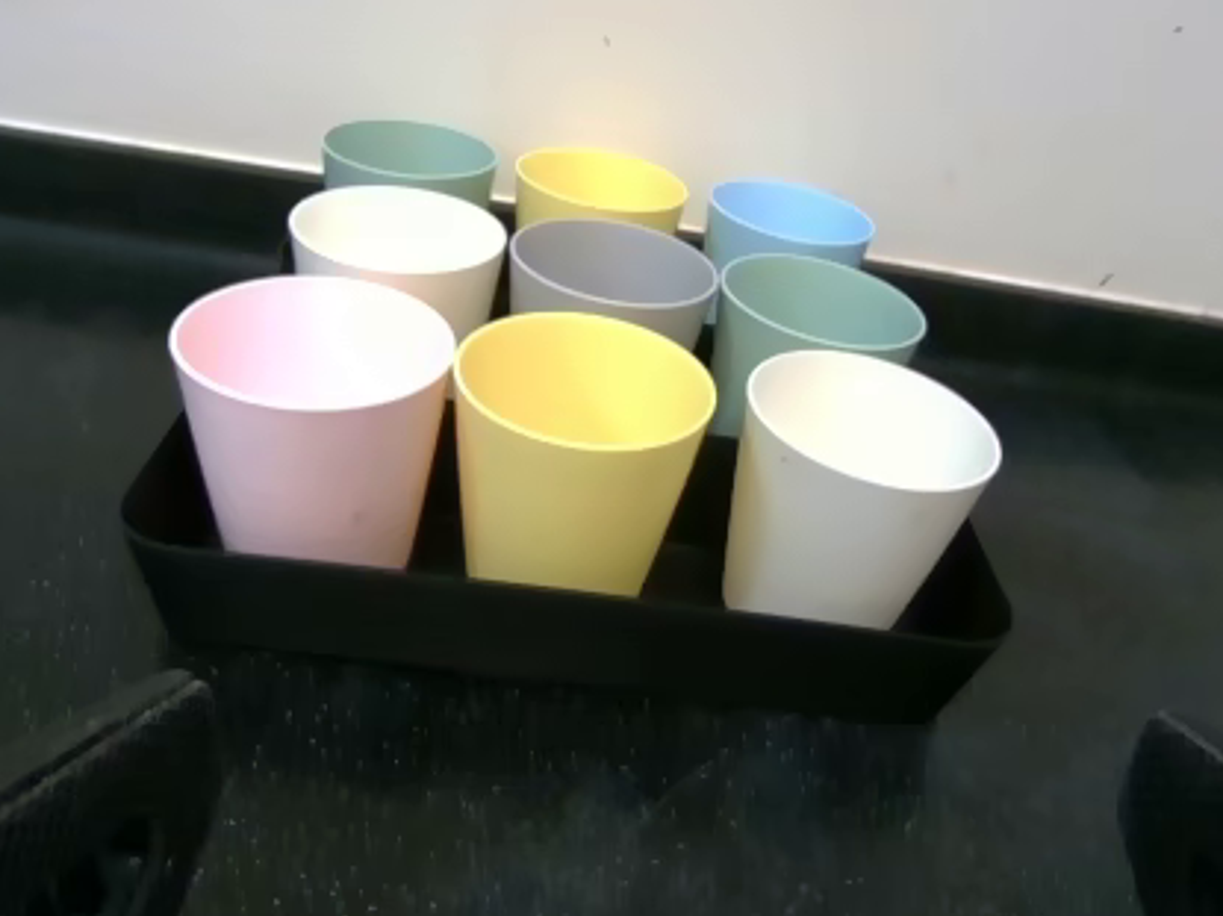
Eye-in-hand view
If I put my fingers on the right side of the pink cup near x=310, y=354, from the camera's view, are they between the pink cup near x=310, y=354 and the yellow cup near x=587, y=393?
yes
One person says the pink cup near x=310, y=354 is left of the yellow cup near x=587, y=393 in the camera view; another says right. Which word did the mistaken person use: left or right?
right
